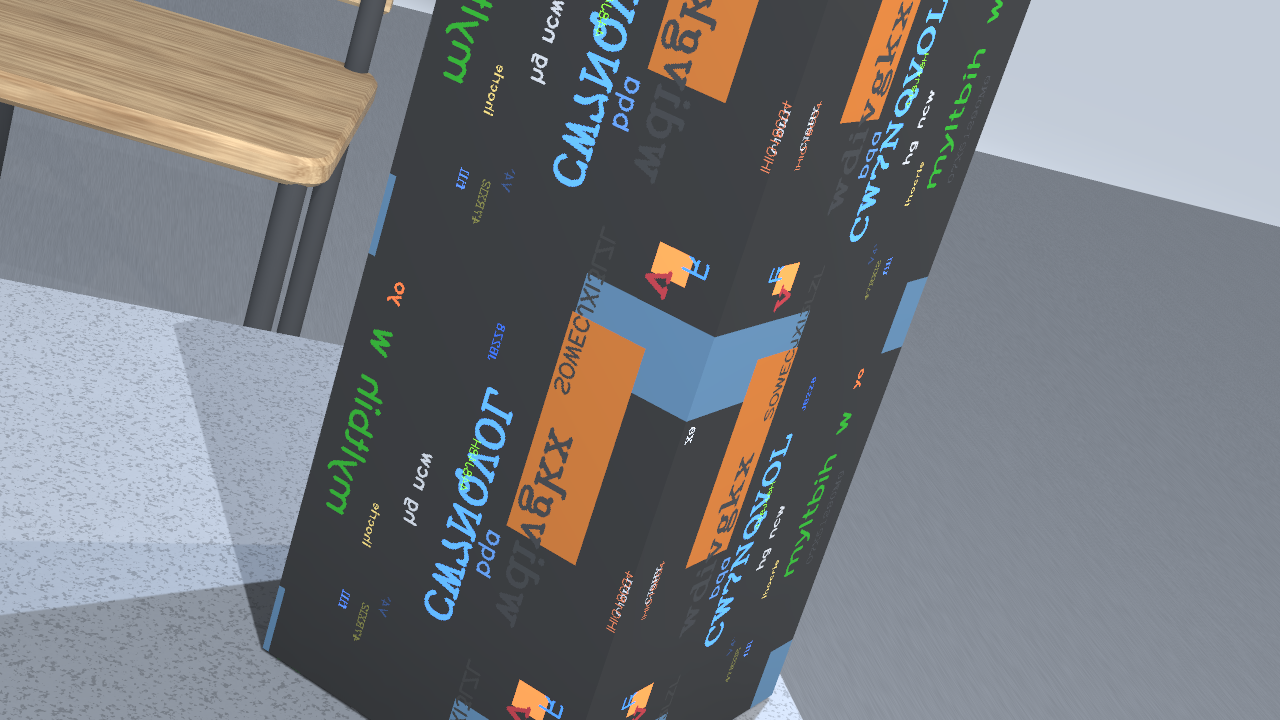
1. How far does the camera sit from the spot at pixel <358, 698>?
about 396 mm
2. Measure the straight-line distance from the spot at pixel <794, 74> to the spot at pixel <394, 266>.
about 91 mm
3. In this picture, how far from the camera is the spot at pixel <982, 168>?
about 5097 mm
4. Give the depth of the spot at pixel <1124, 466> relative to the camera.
about 3256 mm
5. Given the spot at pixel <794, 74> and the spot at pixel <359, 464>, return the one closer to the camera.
the spot at pixel <794, 74>
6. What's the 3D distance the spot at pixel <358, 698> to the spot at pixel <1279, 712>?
about 2349 mm
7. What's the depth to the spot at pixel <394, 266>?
about 375 mm
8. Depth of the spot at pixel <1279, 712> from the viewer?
about 2543 mm
